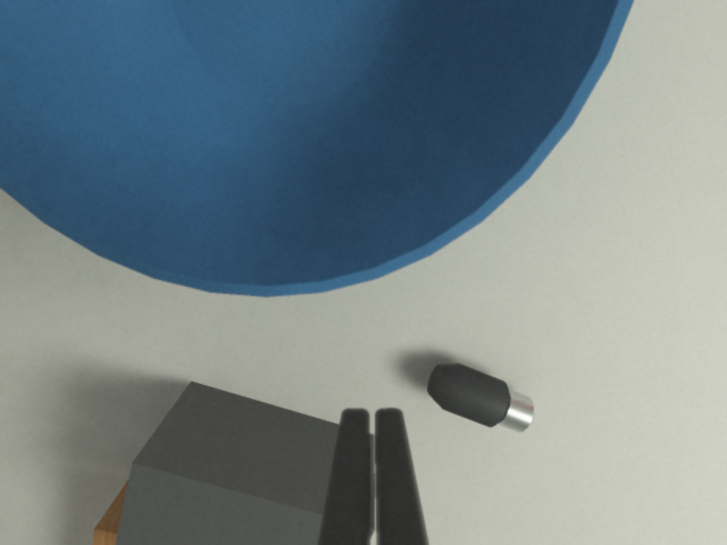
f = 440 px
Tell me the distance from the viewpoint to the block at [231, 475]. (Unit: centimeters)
14 centimeters, roughly.
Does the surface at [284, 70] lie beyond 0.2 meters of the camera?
No.
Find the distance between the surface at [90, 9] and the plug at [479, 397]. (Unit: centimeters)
roughly 17 centimeters
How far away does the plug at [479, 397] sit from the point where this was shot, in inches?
Roughly 6 inches from the viewpoint.
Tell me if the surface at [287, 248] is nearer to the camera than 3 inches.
No.
